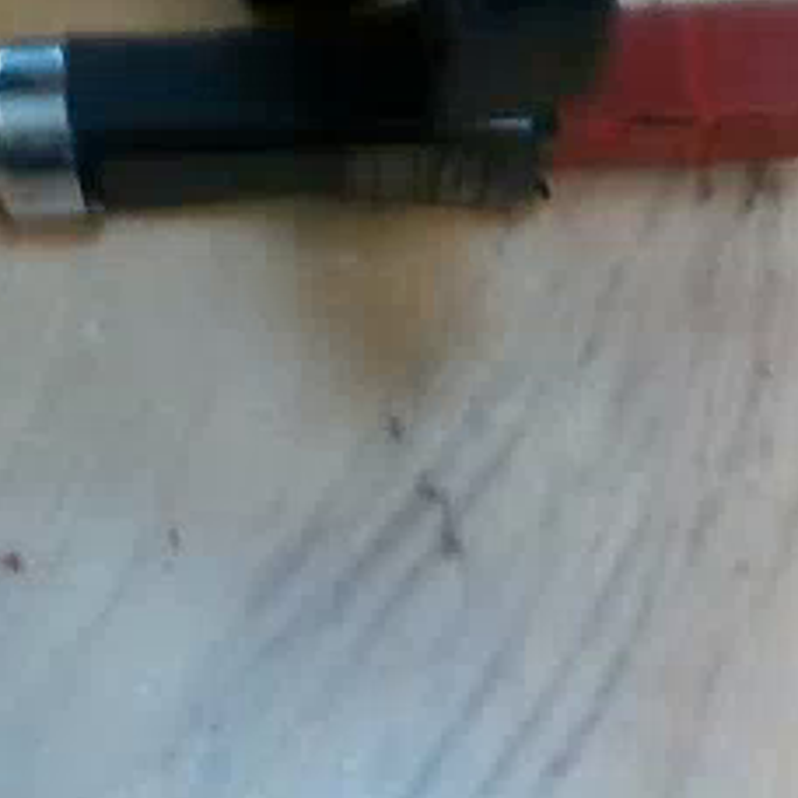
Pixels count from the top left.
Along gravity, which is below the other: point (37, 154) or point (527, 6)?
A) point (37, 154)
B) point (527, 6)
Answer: A)
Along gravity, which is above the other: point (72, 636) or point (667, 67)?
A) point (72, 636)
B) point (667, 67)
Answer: B)
